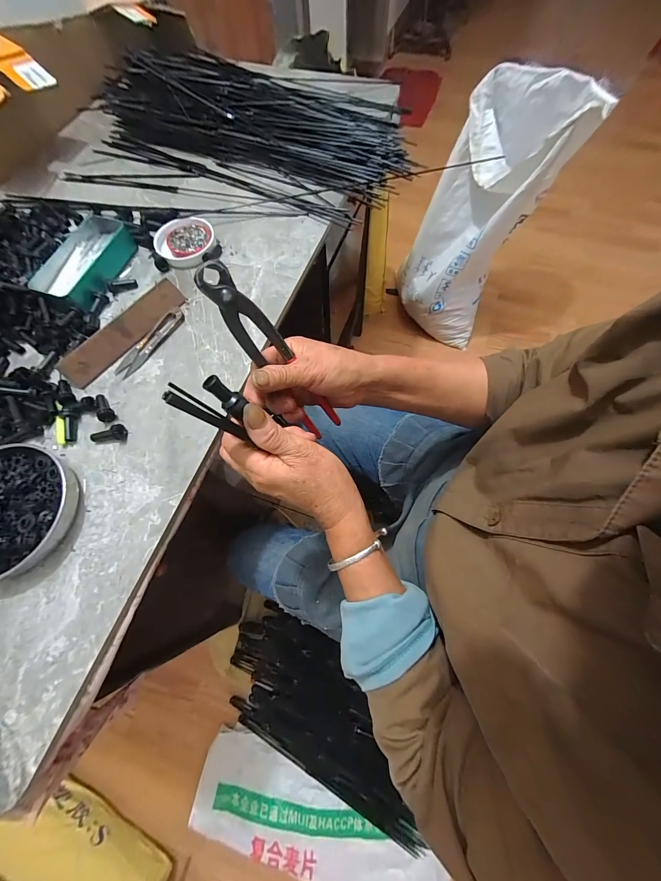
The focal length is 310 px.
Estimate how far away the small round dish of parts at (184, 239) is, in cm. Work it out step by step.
Edges: (153, 243), (216, 243)
Physical span ≈ 9.6 cm
Span in the image = 216 − 153 = 63 px
Distance from the camera = focal length × physical span ÷ span in the image = 310 × 9.6 ÷ 63 = 47.2 cm
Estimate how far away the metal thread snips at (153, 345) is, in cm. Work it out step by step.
Edges: (182, 312), (117, 376)
Physical span ≈ 12.1 cm
Span in the image = √((182 − 117)² + (376 − 312)²) = 91 px
Distance from the camera = focal length × physical span ÷ span in the image = 310 × 12.1 ÷ 91 = 41.2 cm
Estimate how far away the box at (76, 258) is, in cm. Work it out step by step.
Edges: (122, 222), (54, 298)
Physical span ≈ 14.8 cm
Span in the image = √((122 − 54)² + (298 − 222)²) = 102 px
Distance from the camera = focal length × physical span ÷ span in the image = 310 × 14.8 ÷ 102 = 45.0 cm
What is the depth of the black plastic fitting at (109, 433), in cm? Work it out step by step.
Edges: (90, 435), (128, 433)
Physical span ≈ 4.4 cm
Span in the image = √((128 − 90)² + (435 − 433)²) = 38 px
Distance from the camera = focal length × physical span ÷ span in the image = 310 × 4.4 ÷ 38 = 35.9 cm
